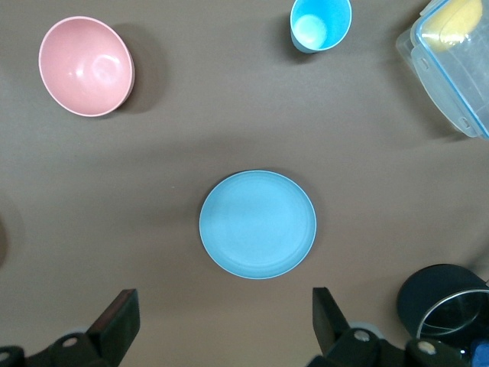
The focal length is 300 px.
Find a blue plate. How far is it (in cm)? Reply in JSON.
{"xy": [257, 223], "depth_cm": 52.8}
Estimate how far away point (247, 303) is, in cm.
57.4
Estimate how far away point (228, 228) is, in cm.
53.2
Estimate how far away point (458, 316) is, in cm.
51.7
